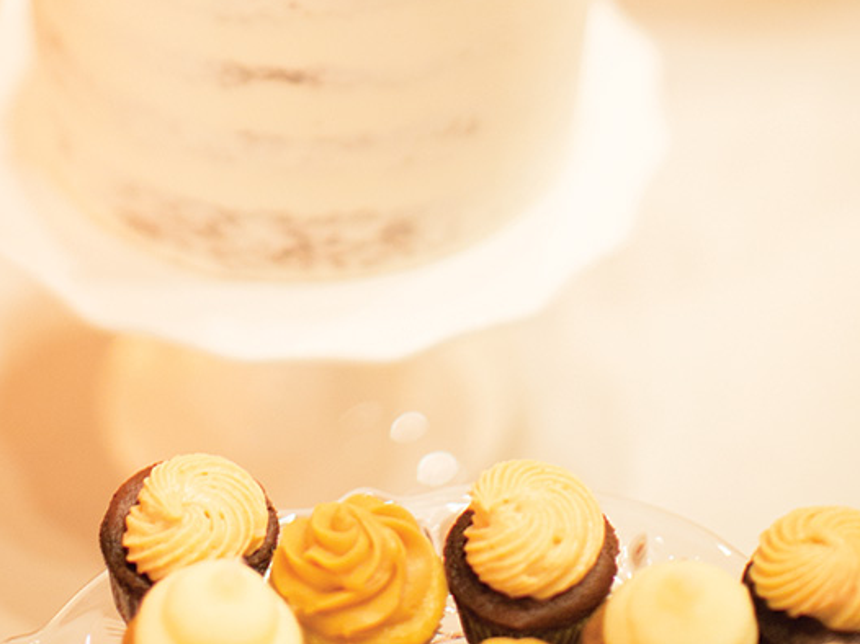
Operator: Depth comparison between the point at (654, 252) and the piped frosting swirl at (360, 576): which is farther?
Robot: I think the point at (654, 252).
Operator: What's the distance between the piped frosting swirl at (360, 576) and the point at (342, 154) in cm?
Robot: That's roughly 12.6 cm.
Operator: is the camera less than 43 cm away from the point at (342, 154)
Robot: No.
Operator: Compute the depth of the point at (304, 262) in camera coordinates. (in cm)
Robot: 67.0 cm from the camera.
